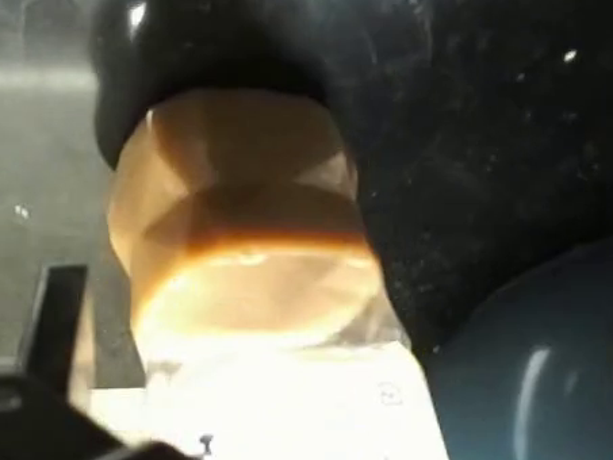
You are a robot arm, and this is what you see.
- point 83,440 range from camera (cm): 10.4
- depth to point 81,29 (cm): 23.1
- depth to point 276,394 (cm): 23.7
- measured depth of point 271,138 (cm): 25.2
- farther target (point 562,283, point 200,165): point 562,283
